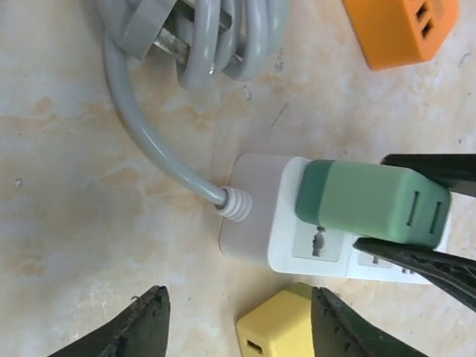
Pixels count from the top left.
How far is the yellow plug adapter seen at [275, 328] in front of your fingers, counting only the direction they point? Tell me briefly.
=> Around 1.6 centimetres to go.
Looking at the image, how far left or right of the fingertips is the white power strip seen at [278, 242]? Tell me briefly.
=> Roughly 1.6 centimetres right.
Are my finger tips less than 3 centimetres off from the green adapter seen at [370, 200]? (Y/N)
=> N
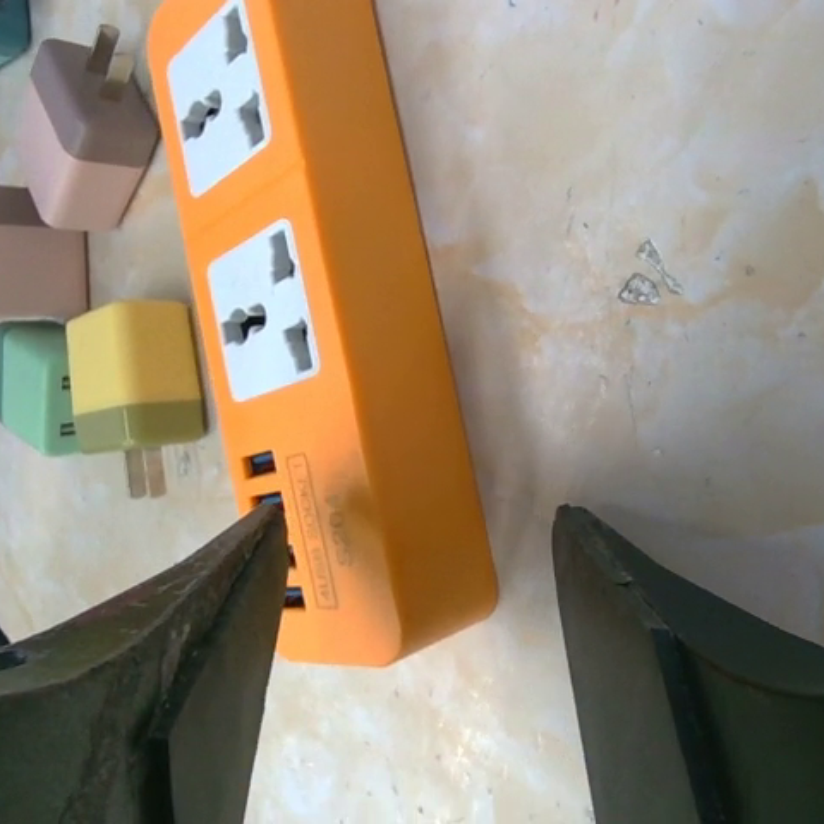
How far is the orange plastic power strip seen at [345, 447] in front of your fingers, counting only the direction they point? Tell me briefly.
=> Around 1.1 centimetres to go.
Looking at the image, how far left or right of the fingertips is the orange plastic power strip seen at [345, 447]? Tell me briefly.
=> Roughly 1.6 centimetres left.
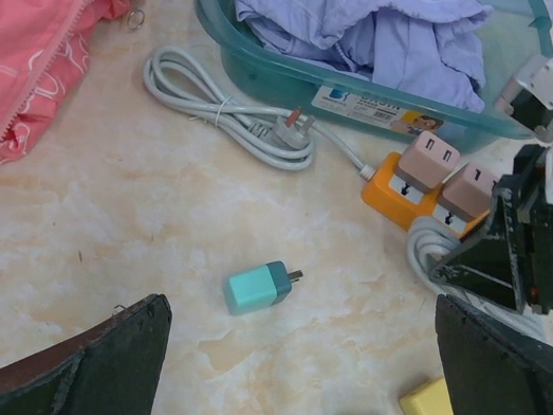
How far is the plug seen at [258, 287] in front of your fingers, counting only the direction they point? Tell me briefly.
=> Around 11.7 centimetres to go.
Looking at the image, how far left or right of the fingertips is the plug seen at [258, 287]? Tell me briefly.
=> Roughly 3.2 centimetres left.
